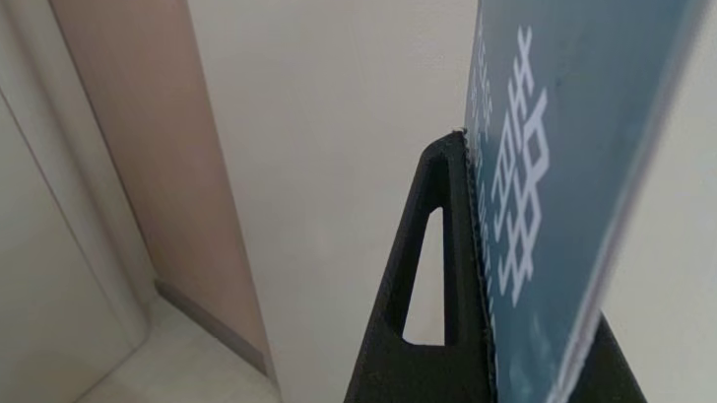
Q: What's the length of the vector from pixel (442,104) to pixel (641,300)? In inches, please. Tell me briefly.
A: From pixel (442,104) to pixel (641,300) it is 7.2 inches.
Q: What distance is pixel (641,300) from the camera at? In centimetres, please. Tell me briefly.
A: The estimated depth of pixel (641,300) from the camera is 40.1 centimetres.
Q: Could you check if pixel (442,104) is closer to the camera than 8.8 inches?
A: no
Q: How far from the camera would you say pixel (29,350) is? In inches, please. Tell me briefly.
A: Relative to the camera, pixel (29,350) sits at a depth of 37.3 inches.
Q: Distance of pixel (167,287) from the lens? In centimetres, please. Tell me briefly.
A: In camera coordinates, pixel (167,287) has a depth of 120.0 centimetres.
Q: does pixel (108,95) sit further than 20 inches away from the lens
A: yes
